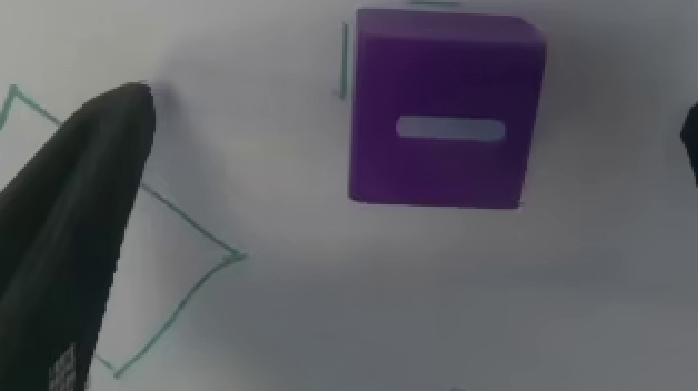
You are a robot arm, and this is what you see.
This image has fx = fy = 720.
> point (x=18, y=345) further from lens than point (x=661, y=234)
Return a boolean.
False
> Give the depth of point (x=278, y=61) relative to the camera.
126 millimetres.
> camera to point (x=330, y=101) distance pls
130 millimetres.
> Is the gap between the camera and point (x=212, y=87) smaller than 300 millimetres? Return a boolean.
True
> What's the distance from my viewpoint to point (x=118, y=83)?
128 millimetres.
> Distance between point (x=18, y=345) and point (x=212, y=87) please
62 millimetres.
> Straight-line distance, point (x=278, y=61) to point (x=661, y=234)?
84 millimetres.
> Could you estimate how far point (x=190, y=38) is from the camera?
124 millimetres.
